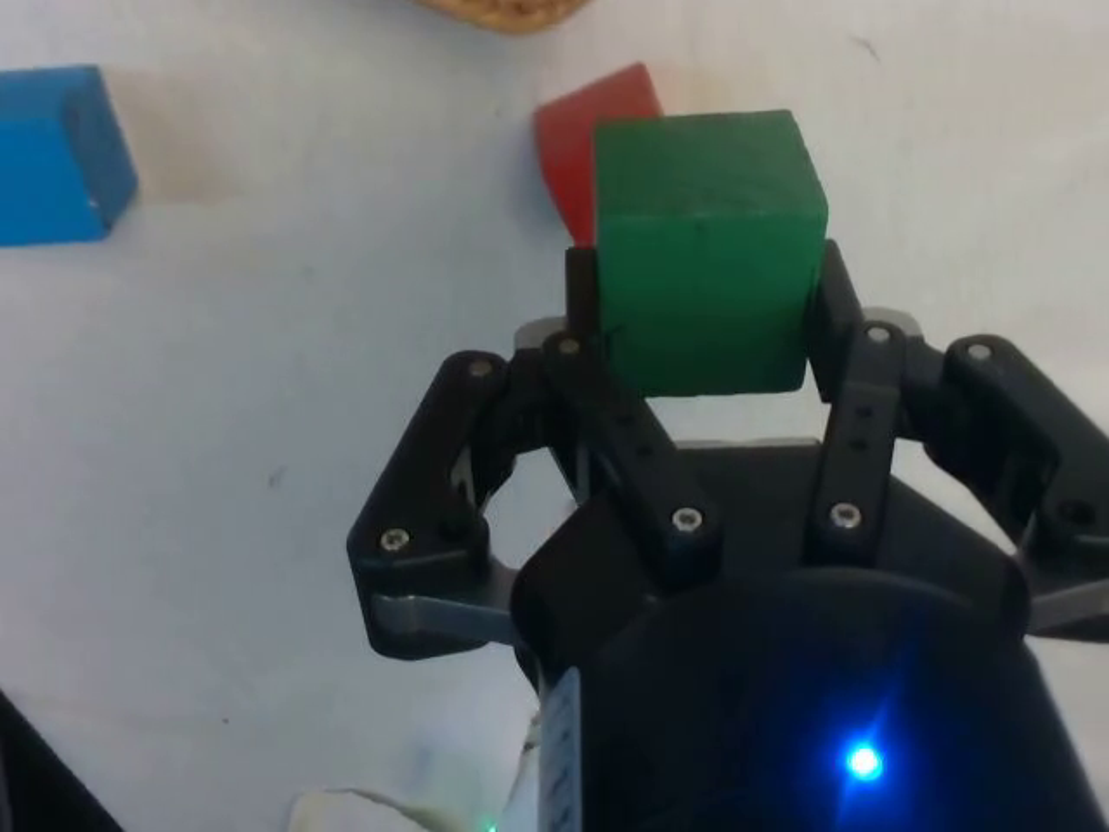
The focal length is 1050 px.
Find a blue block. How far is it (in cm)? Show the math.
Pixel: (61, 153)
Edges: (69, 68), (69, 241)
Apparent size = 241 - 68 = 173 px
Actual size ~ 6.6 cm
Depth = focal length * actual size / apparent size = 1050 * 6.6 / 173 = 40.1 cm
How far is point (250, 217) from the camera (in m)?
0.454
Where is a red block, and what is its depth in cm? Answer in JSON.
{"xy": [562, 149], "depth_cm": 39.2}
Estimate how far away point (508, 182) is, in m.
0.448
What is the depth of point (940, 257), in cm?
47.7
